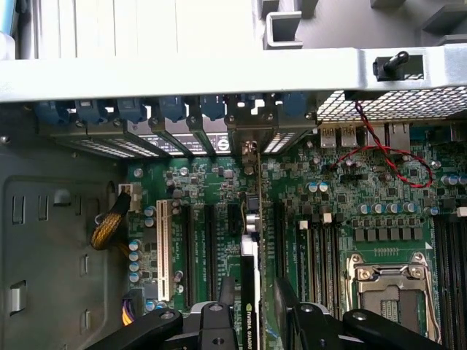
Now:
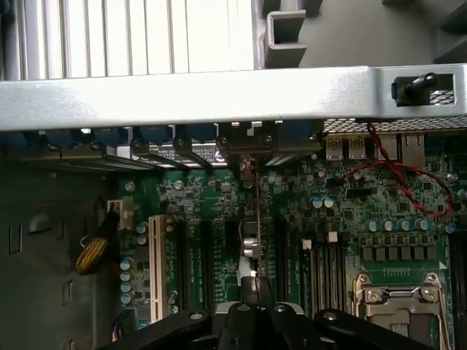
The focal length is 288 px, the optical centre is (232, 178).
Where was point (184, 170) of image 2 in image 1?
[189, 157]
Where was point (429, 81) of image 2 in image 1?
[402, 58]
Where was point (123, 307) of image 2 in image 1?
[131, 286]
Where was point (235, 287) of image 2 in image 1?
[237, 267]
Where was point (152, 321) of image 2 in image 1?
[159, 299]
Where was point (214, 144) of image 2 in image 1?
[222, 124]
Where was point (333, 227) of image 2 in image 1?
[327, 209]
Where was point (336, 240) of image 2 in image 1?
[330, 220]
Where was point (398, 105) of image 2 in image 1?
[378, 80]
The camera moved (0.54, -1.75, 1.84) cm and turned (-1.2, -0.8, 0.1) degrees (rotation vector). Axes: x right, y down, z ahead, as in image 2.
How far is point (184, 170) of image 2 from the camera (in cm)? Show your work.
In image 1: (189, 157)
Lens distortion: small
Without the rotation = (189, 157) rotated by (1.2, 0.8, -0.1) degrees = (193, 151)
Disparity in y = 151 - 170 = -19 px
Pixels from centre = 151 - 178 = -27 px
Depth = (focal length × move down - pixels from centre × move ahead) / disparity = (288 × (-1.75) - (-27) × 1.84) / (-19) = (-504 - (-49.68)) / (-19) = -454.32 / (-19) = 23.9 cm
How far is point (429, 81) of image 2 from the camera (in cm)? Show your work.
In image 1: (402, 58)
Lens distortion: small
Without the rotation = (402, 58) rotated by (1.2, 0.8, -0.1) degrees = (409, 49)
Disparity in y = 49 - 81 = -32 px
Pixels from centre = 49 - 178 = -129 px
Depth = (focal length × move down - pixels from centre × move ahead) / disparity = (288 × (-1.75) - (-129) × 1.84) / (-32) = (-504 - (-237.36)) / (-32) = -266.64 / (-32) = 8.3 cm
